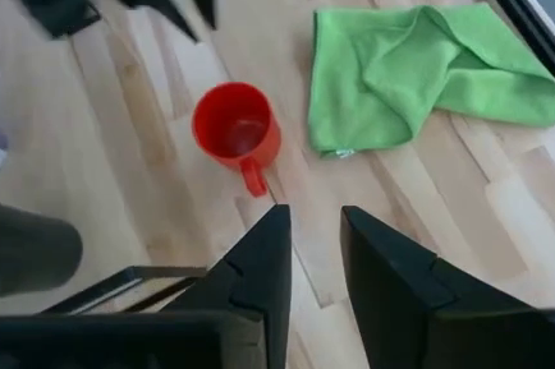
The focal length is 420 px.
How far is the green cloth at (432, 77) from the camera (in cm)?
47.8
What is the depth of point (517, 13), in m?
0.50
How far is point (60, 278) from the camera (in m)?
0.34
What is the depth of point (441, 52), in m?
0.48
